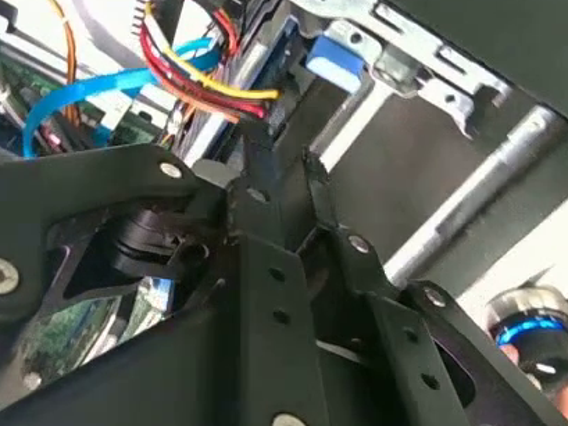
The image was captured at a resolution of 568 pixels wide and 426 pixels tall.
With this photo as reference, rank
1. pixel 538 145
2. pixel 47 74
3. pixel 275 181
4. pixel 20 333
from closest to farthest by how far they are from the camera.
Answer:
1. pixel 20 333
2. pixel 275 181
3. pixel 538 145
4. pixel 47 74

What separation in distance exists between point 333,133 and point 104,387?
5.27 inches

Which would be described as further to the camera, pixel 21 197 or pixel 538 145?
pixel 538 145

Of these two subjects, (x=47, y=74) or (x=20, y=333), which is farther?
(x=47, y=74)

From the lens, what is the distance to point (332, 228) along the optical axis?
13.1cm

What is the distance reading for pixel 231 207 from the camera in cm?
11.0

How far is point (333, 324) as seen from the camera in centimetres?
11.0

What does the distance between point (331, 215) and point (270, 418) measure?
0.078m

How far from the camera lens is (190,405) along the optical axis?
0.069 m

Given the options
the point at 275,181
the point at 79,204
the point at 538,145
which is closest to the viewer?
the point at 79,204

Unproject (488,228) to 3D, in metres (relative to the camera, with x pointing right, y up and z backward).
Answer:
(0.065, -0.005, -0.182)

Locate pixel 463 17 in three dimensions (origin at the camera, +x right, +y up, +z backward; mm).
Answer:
(46, 51, -144)

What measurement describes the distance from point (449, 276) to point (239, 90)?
0.309 ft

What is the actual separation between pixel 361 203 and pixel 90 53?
181 millimetres

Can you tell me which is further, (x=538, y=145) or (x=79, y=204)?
(x=538, y=145)

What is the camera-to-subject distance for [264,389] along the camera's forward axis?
0.221 feet

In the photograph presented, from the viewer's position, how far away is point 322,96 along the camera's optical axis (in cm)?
17.8

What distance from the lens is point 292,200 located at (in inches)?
5.71

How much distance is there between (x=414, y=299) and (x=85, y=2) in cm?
26.8

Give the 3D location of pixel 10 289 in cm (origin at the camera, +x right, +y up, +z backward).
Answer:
(-3.4, -0.9, -6.5)

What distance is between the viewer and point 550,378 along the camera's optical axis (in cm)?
41.6

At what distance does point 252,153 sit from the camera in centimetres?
13.9
